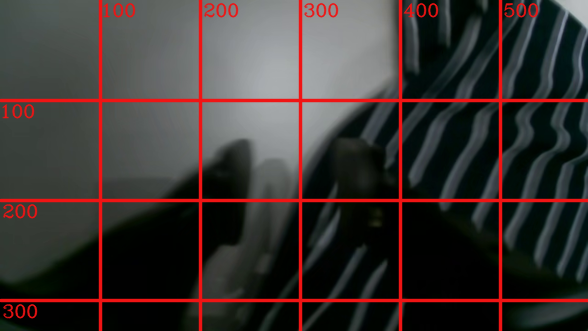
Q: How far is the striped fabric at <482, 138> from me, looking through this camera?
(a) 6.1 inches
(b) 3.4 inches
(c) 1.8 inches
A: (a)
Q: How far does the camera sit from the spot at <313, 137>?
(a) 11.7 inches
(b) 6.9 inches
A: (b)
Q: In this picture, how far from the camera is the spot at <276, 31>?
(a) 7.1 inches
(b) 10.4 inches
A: (a)
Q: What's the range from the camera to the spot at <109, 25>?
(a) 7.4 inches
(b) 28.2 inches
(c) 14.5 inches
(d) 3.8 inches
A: (a)
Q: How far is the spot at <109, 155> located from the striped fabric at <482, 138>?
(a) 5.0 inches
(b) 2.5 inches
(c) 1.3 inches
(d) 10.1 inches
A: (d)
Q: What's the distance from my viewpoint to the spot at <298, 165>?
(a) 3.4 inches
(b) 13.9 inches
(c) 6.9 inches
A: (c)
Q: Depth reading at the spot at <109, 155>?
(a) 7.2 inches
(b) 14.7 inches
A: (a)
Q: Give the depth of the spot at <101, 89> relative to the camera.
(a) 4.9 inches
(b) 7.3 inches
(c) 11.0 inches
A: (b)
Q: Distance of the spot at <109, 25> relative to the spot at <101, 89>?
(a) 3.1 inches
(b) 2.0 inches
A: (b)
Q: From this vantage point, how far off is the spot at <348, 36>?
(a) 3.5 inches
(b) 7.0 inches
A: (b)
